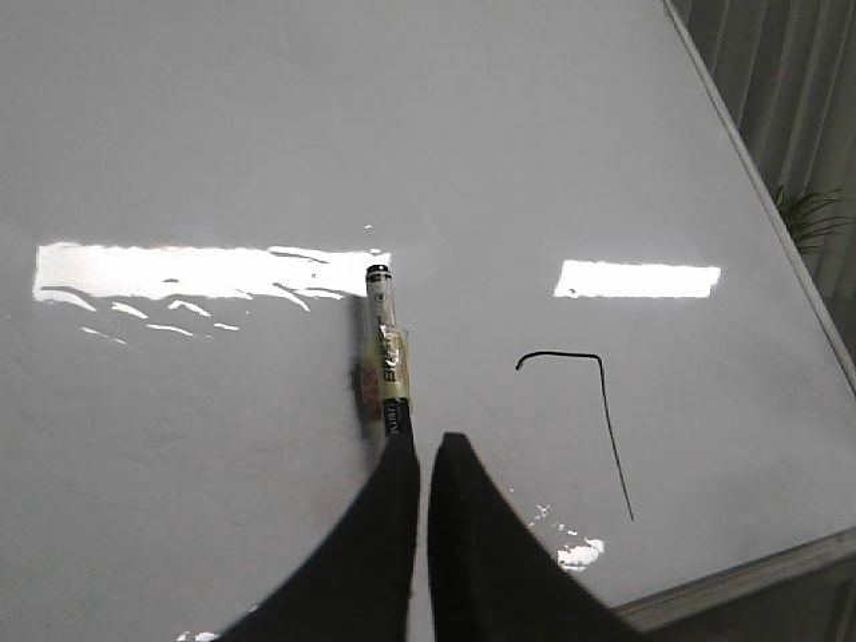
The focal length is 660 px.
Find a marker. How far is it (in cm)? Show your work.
Location: (388, 337)
Edges: (373, 353), (405, 347)
Size in the image = √((405 - 373)² + (353 - 347)²) = 33 px
True size ≈ 1.7 cm
Depth = focal length · true size / size in the image = 660 · 1.7 / 33 = 34.0 cm
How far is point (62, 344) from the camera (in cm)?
30.6
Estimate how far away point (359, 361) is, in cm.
37.6
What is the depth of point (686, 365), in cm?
50.6
